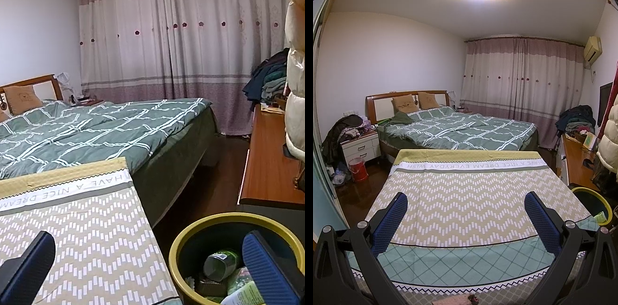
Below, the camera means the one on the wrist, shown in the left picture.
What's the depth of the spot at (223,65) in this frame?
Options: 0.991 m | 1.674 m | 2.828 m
2.828 m
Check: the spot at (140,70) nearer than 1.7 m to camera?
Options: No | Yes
No
